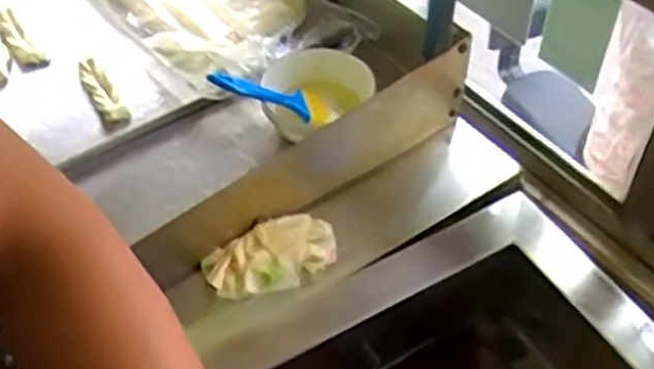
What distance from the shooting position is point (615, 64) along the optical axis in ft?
5.364

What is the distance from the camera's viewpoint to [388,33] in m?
1.078

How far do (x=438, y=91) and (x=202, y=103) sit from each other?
1.021 feet

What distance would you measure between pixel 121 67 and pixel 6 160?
68.0 cm

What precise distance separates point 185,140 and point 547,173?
1.597ft

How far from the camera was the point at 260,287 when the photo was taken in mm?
837

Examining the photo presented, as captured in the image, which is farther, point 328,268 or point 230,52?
point 230,52

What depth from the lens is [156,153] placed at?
0.934 metres

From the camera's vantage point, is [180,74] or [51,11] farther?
[51,11]

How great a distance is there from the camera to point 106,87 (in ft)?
3.318

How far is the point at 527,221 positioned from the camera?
909 millimetres

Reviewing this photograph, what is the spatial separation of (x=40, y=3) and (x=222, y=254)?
1.823 ft

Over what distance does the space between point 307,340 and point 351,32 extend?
526 millimetres

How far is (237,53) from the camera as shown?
3.373 feet

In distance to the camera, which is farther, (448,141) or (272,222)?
(448,141)

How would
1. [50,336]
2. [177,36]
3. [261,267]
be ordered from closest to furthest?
1. [50,336]
2. [261,267]
3. [177,36]

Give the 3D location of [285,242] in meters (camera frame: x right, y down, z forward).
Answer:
(-0.047, 0.066, 0.876)

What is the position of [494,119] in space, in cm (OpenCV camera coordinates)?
(24.4, -9.5, 113.7)

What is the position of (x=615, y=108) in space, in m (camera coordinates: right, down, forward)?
(0.641, -0.168, 1.731)

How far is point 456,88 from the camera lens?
1.047 meters

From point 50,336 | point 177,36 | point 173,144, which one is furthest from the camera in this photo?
point 177,36

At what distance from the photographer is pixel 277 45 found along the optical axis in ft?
3.425
